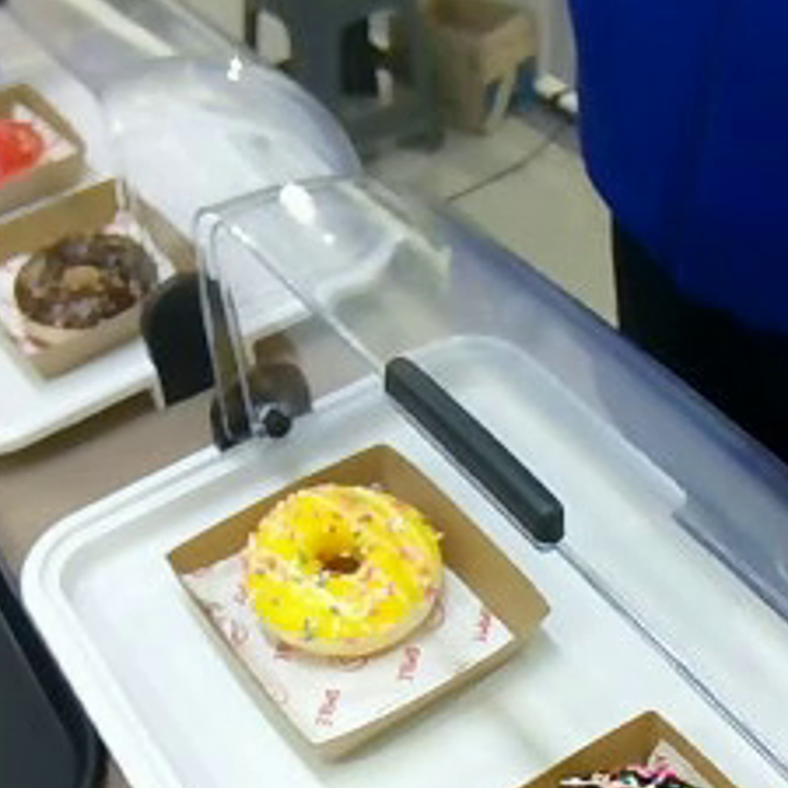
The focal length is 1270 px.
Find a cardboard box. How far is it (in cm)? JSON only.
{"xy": [369, 691], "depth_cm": 57.8}
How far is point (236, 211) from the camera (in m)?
0.550
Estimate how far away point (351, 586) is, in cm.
58.6
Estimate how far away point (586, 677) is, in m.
0.581
